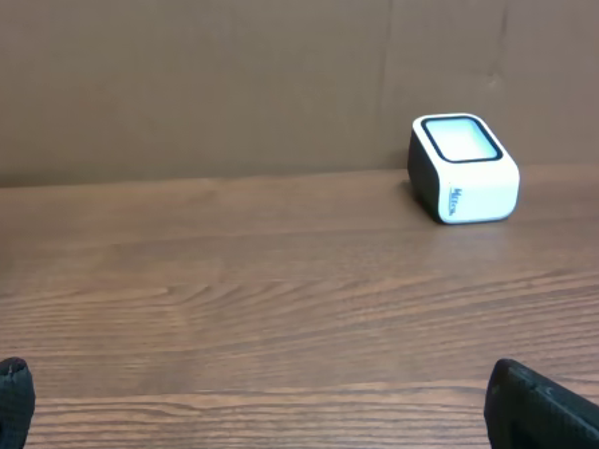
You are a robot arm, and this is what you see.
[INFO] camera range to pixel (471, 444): 27 cm
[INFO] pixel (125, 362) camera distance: 31 cm
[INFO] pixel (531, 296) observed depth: 39 cm
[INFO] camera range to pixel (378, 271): 42 cm
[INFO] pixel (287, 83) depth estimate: 58 cm
